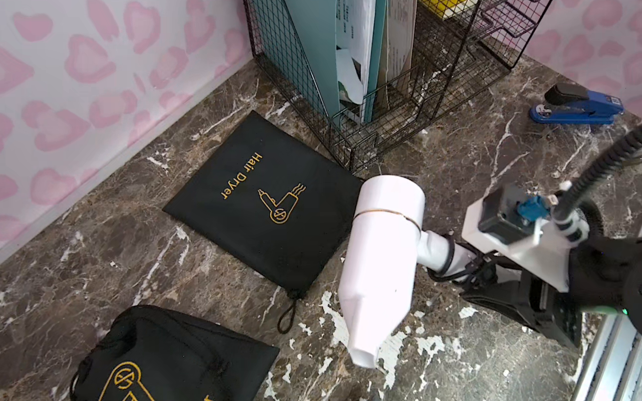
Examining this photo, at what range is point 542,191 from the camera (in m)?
0.537

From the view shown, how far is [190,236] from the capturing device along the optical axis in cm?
50.1

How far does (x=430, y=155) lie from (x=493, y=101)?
0.178 meters

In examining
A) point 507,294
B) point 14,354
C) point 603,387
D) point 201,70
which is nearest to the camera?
point 507,294

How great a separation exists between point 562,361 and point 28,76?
75.9 centimetres

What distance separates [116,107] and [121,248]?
21.0 centimetres

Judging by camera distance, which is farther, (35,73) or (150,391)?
(35,73)

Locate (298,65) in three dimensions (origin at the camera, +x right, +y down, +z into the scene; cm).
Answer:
(-3.5, -19.8, 56.0)

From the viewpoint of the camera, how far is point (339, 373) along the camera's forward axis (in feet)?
1.337

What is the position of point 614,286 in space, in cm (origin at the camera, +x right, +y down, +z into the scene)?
(21.9, 6.0, 23.3)

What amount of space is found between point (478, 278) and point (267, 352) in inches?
9.31

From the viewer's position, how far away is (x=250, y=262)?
0.468m

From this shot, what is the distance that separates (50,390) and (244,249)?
0.903ft

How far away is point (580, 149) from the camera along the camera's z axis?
1.896 ft

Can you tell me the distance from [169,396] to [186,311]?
12.5cm

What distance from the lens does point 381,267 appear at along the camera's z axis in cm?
27.8

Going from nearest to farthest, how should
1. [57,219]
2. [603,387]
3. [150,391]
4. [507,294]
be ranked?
1. [507,294]
2. [150,391]
3. [603,387]
4. [57,219]

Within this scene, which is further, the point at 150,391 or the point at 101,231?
the point at 101,231

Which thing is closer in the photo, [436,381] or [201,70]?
[436,381]

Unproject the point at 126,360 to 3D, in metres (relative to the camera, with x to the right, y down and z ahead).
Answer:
(-0.196, 0.153, 0.338)

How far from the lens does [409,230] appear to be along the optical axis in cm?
29.5

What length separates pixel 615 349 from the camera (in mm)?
418

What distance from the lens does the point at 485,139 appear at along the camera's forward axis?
586mm
